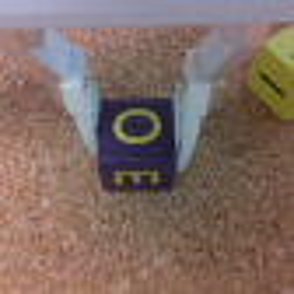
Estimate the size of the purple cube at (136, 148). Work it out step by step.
Actual size ~ 4.3 cm
Edge pixels: (136, 99), (136, 187)
Size in pixels = 187 - 99 = 88 px
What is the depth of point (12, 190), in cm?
18.5
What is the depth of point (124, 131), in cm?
16.9
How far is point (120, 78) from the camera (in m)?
0.223
